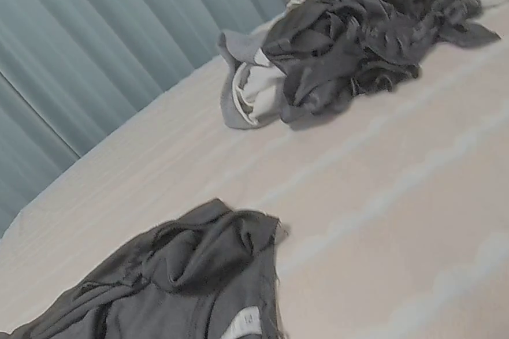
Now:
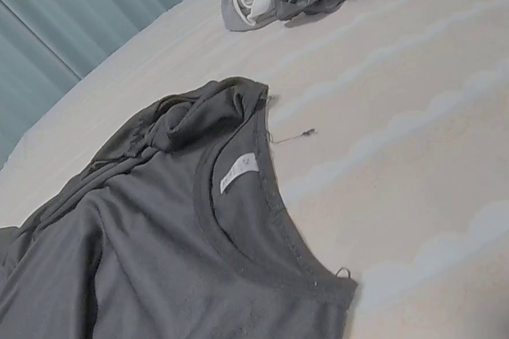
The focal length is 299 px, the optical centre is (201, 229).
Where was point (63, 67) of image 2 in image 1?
[61, 144]
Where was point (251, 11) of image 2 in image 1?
[252, 110]
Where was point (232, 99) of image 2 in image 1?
[241, 237]
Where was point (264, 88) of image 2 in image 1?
[276, 222]
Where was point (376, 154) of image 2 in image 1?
[419, 329]
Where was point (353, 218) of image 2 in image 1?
out of view
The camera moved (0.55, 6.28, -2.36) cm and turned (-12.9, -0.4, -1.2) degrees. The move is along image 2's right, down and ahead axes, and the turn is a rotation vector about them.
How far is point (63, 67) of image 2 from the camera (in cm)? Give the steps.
In image 1: (61, 144)
Lens distortion: too large to triangulate
Depth: about 141.6 cm
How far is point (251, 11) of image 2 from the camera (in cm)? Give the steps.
In image 1: (252, 110)
Lens distortion: too large to triangulate
Depth: about 33.0 cm
